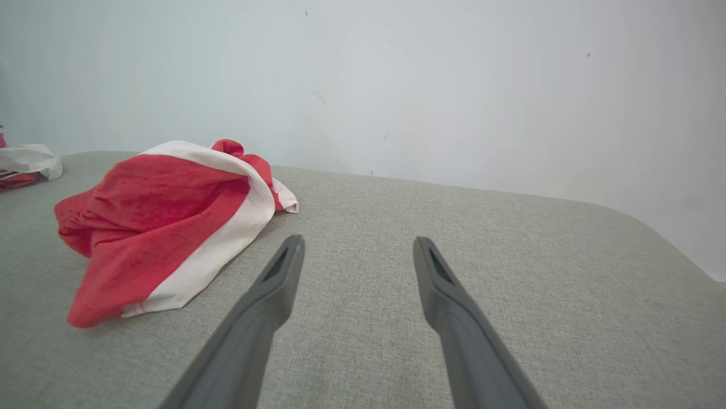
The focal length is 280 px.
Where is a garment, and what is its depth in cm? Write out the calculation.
Pixel: (182, 203)
Edge pixels: (119, 163), (202, 290)
Size in pixels = sqrt((202 - 119)^2 + (290 - 163)^2) = 152 px
Physical size ≈ 10.3 cm
Distance = focal length * physical size / size in pixels = 280 * 10.3 / 152 = 19.0 cm
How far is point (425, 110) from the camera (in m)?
0.611
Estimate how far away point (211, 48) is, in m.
0.634
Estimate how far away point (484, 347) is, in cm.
6.6
